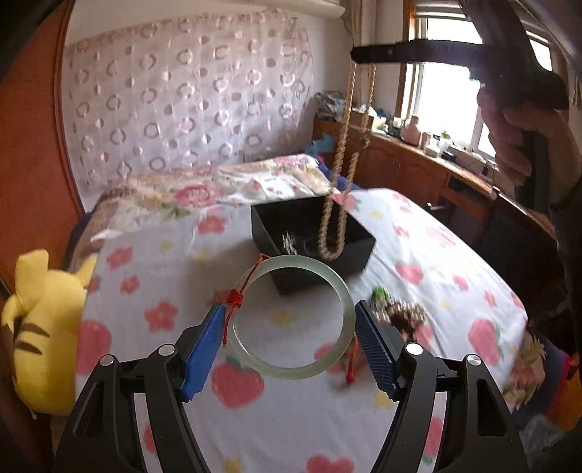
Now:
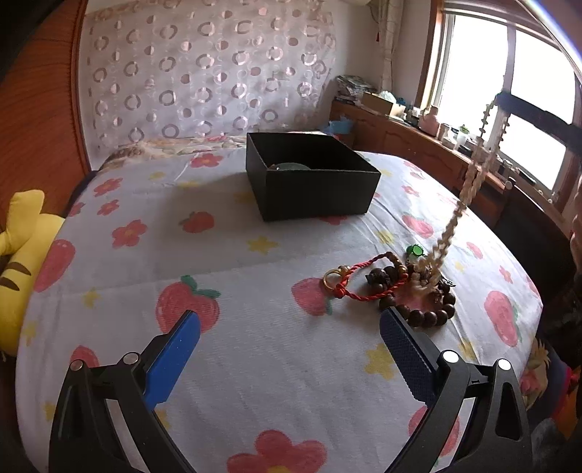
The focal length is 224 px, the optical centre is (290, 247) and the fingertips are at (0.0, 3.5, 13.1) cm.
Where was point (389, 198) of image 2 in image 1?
[382, 246]
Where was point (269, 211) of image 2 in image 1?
[283, 286]
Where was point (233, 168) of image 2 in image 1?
[240, 234]
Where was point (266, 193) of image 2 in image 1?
[280, 273]
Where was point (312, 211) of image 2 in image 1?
[319, 280]
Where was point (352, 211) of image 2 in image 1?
[352, 271]
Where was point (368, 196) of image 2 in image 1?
[364, 259]
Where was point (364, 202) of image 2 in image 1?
[361, 263]
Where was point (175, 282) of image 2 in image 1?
[221, 362]
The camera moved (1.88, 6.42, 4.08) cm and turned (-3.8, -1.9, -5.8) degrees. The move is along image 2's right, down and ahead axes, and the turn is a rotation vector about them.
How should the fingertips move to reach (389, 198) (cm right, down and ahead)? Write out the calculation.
Same point in image 1: (382, 246)
Lens distortion: too large to triangulate
Depth by eye ≈ 30.2 cm
Right of the camera ≈ 14.5 cm
Down from the camera ≈ -7.2 cm
Offset = (right, down, depth) − fingertips = (14.5, -7.2, 30.2) − (0.0, 3.5, 13.1) = (14.5, -10.7, 17.1) cm
Would the fingertips close on that exact spot? no
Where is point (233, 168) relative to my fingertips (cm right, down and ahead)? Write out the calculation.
Same point in image 1: (240, 234)
Lens distortion: too large to triangulate
Depth by eye ≈ 30.9 cm
Right of the camera ≈ -8.4 cm
Down from the camera ≈ -11.6 cm
Offset = (right, down, depth) − fingertips = (-8.4, -11.6, 30.9) − (0.0, 3.5, 13.1) = (-8.4, -15.1, 17.8) cm
Would the fingertips close on that exact spot? no
